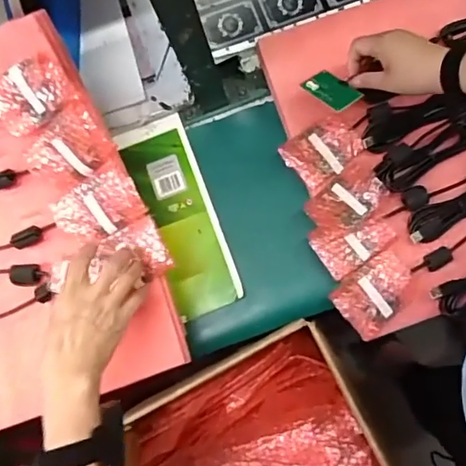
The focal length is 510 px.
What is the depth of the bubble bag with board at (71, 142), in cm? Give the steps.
Edge pixels: (29, 169), (96, 113)
True size: about 10.2 cm
Size in the image = sqrt((96 - 29)^2 + (169 - 113)^2) = 87 px
Depth = focal length * true size / size in the image = 510 * 10.2 / 87 = 59.8 cm
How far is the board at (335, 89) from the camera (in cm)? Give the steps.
Edge pixels: (312, 76), (353, 104)
True size: about 6.2 cm
Size in the image = sqrt((353 - 312)^2 + (104 - 76)^2) = 50 px
Depth = focal length * true size / size in the image = 510 * 6.2 / 50 = 63.2 cm
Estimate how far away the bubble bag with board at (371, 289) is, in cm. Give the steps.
Edge pixels: (346, 320), (408, 267)
True size: about 10.2 cm
Size in the image = sqrt((408 - 346)^2 + (320 - 267)^2) = 82 px
Depth = focal length * true size / size in the image = 510 * 10.2 / 82 = 63.4 cm
